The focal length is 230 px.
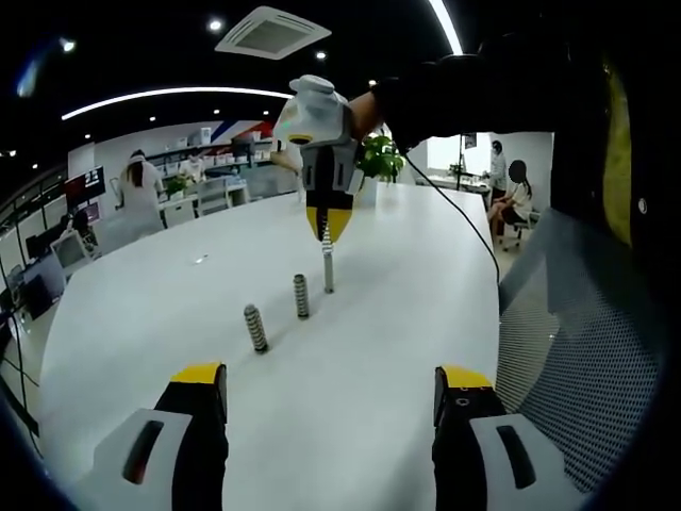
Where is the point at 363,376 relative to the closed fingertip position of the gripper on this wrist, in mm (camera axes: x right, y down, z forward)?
(22, 49, 80)

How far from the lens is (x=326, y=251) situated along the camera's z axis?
0.307 meters

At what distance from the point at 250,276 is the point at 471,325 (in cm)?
36.5

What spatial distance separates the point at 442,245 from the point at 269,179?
3119 mm

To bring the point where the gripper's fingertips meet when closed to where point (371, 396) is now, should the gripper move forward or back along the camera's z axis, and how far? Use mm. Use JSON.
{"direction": "forward", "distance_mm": 58}

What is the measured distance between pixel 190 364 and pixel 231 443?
0.369ft

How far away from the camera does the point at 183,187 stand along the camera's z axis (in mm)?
2707

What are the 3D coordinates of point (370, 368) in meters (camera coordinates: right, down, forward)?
(0.034, 0.104, 0.204)

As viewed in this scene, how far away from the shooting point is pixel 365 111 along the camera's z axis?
0.233 meters

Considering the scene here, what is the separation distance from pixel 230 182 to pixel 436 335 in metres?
3.321

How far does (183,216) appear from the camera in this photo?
7.431 feet

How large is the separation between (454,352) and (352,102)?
0.323 meters

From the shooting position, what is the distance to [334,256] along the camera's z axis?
0.455 metres

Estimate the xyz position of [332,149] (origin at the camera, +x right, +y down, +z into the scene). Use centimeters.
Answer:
(-0.5, -14.6, 26.2)

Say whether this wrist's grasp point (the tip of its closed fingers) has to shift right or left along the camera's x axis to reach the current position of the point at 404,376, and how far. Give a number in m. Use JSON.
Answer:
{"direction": "right", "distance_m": 0.063}

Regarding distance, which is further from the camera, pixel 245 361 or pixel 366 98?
pixel 366 98

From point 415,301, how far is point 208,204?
3012 millimetres

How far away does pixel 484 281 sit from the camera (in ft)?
1.100

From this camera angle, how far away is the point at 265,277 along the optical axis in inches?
15.15

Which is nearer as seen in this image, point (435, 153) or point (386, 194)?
point (386, 194)

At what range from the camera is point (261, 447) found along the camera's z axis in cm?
12.5

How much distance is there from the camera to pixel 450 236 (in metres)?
0.549

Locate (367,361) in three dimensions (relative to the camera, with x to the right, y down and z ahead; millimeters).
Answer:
(32, 99, 213)

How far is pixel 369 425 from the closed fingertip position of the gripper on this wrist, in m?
0.082

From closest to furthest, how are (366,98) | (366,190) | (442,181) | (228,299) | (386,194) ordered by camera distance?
(366,98), (228,299), (366,190), (386,194), (442,181)

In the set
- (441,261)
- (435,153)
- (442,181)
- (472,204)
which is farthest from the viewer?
(435,153)

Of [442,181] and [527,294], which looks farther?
[442,181]
